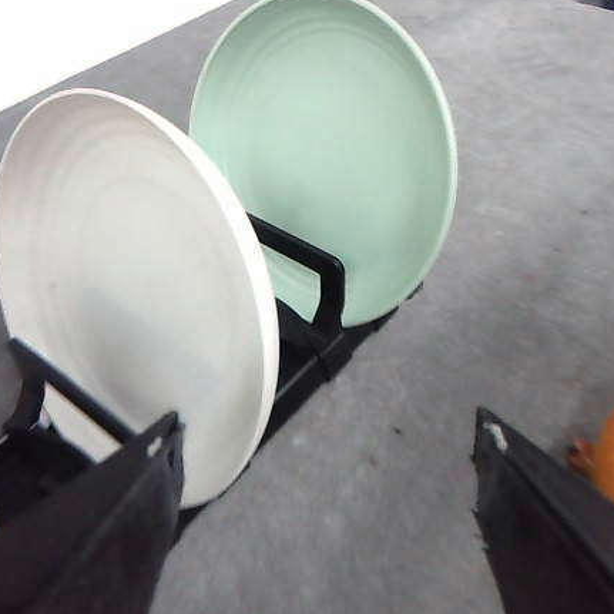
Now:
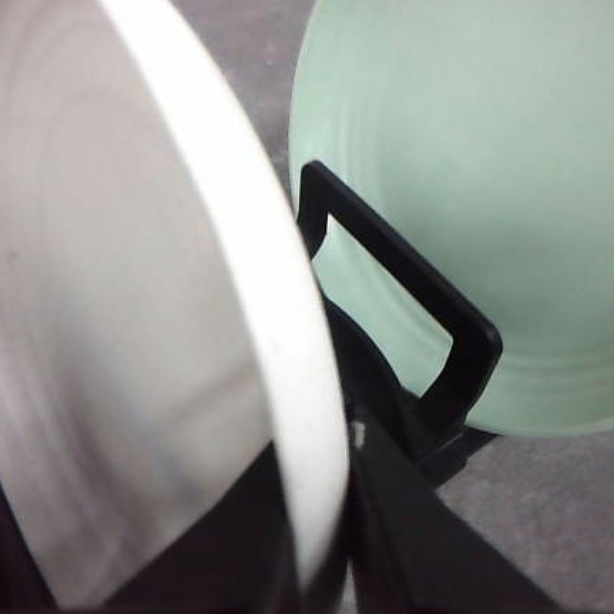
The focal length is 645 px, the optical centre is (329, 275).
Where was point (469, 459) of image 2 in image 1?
[353, 352]
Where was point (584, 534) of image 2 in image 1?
[428, 372]
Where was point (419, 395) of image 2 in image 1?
[312, 321]
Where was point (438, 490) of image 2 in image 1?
[338, 378]
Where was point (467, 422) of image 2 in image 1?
[343, 324]
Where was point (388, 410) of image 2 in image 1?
[297, 333]
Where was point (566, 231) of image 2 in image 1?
[366, 201]
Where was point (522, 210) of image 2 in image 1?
[342, 197]
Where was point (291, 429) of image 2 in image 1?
moved
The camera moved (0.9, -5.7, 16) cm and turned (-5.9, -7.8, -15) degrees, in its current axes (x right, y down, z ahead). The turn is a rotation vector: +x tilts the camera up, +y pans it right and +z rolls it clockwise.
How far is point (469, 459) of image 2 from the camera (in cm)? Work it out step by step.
Same point in image 1: (353, 352)
Lens distortion: small
Without the rotation = (353, 352) rotated by (5.9, 7.8, 15) degrees = (428, 302)
Parallax in y = 302 − 459 = -157 px
Pixels from centre = 302 − 275 = 27 px
Depth = (focal length × move down − pixels from centre × move ahead) / parallax = (645 × (-5.7) − 27 × 16) / (-157) = (-3676.5 − 432) / (-157) = -4108.5 / (-157) = 26.2 cm
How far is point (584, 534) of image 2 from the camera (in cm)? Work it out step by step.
Same point in image 1: (428, 372)
Lens distortion: small
Without the rotation = (428, 372) rotated by (5.9, 7.8, 15) degrees = (497, 341)
Parallax in y = 341 − 534 = -193 px
Pixels from centre = 341 − 275 = 66 px
Depth = (focal length × move down − pixels from centre × move ahead) / parallax = (645 × (-5.7) − 66 × 16) / (-193) = (-3676.5 − 1056) / (-193) = -4732.5 / (-193) = 24.5 cm
